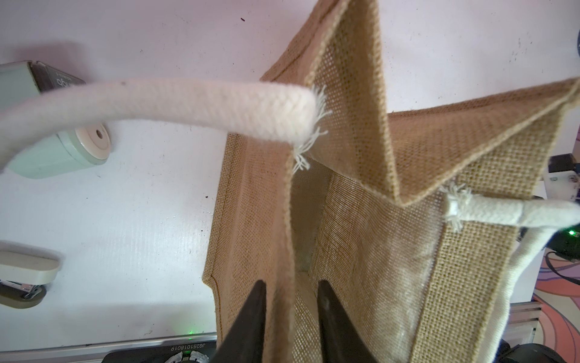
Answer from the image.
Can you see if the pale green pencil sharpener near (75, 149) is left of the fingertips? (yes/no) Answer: yes
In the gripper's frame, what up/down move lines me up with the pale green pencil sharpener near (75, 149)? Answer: up by 2.8 centimeters
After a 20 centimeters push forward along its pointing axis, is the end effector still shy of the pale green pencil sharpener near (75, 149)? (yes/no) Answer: no
